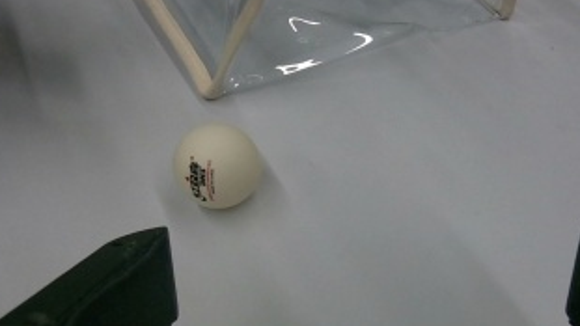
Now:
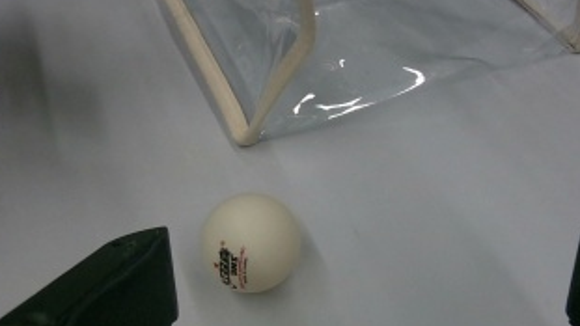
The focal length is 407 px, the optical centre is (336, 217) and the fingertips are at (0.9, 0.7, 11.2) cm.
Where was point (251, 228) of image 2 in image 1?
[216, 148]
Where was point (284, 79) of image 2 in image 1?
[241, 32]
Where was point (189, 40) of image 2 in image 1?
[156, 13]
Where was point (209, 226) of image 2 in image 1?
[180, 148]
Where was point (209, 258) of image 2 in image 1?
[181, 174]
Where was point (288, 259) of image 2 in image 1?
[251, 179]
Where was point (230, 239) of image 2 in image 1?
[198, 155]
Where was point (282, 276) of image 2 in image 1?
[247, 193]
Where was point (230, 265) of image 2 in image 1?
[199, 176]
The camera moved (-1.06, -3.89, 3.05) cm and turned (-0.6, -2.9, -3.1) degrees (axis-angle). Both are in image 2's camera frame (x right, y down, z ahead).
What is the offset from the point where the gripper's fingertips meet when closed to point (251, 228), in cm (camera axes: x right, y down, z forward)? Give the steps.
In image 1: (216, 148)
Lens distortion: small
With the camera's turn undone = (216, 148) rotated by (0.6, 2.9, 3.1) degrees = (242, 139)
Disparity in y = 139 - 228 = -89 px
Pixels from centre = 139 - 217 = -78 px
Depth = (focal length * move down - pixels from centre * move ahead) / disparity = (407 * (-3.89) - (-78) * 3.05) / (-89) = (-1583.23 - (-237.9)) / (-89) = -1345.33 / (-89) = 15.1 cm
Right of the camera = (x - centre x) * depth / focal length = (251 - 336) * 15.1 / 407 = -3.2 cm
Down from the camera = (y - centre y) * depth / focal length = (228 - 217) * 15.1 / 407 = 0.4 cm
From the fingertips = (right, down, depth) - fingertips = (-3.2, 0.4, 15.1) - (0.9, 0.7, 11.2) = (-4.1, -0.3, 3.9) cm
Between the fingers? no
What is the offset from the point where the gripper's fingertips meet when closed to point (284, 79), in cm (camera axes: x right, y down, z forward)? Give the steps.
In image 1: (241, 32)
Lens distortion: small
With the camera's turn undone = (241, 32) rotated by (0.6, 2.9, 3.1) degrees = (272, 24)
Disparity in y = 24 - 79 = -55 px
Pixels from centre = 24 - 217 = -193 px
Depth = (focal length * move down - pixels from centre * move ahead) / disparity = (407 * (-3.89) - (-193) * 3.05) / (-55) = (-1583.23 - (-588.65)) / (-55) = -994.58 / (-55) = 18.1 cm
Right of the camera = (x - centre x) * depth / focal length = (284 - 336) * 18.1 / 407 = -2.3 cm
Down from the camera = (y - centre y) * depth / focal length = (79 - 217) * 18.1 / 407 = -6.1 cm
From the fingertips = (right, down, depth) - fingertips = (-2.3, -6.1, 18.1) - (0.9, 0.7, 11.2) = (-3.2, -6.8, 6.9) cm
Between the fingers? no
